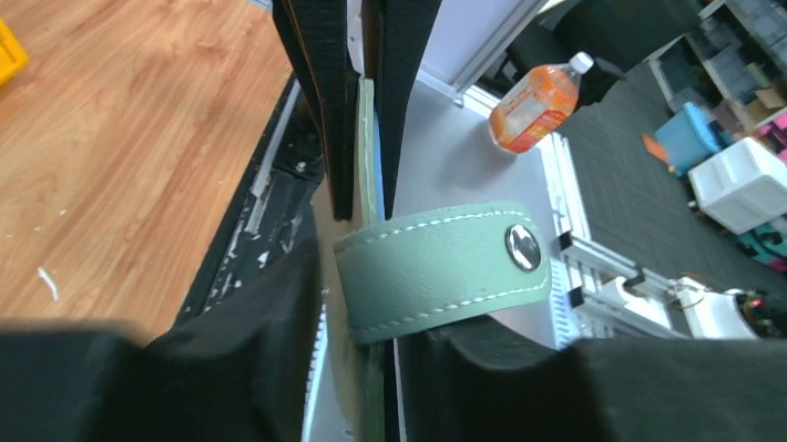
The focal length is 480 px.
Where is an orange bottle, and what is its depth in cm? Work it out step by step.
Pixel: (537, 104)
Edge pixels: (498, 144), (587, 55)
Size in the image = sqrt((587 - 498)^2 + (144 - 55)^2) = 126 px
Actual size: about 20.5 cm
Depth = focal length * actual size / size in the image = 480 * 20.5 / 126 = 78.1 cm
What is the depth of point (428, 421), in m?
0.075
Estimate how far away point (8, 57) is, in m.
0.474
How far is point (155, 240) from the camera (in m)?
0.477
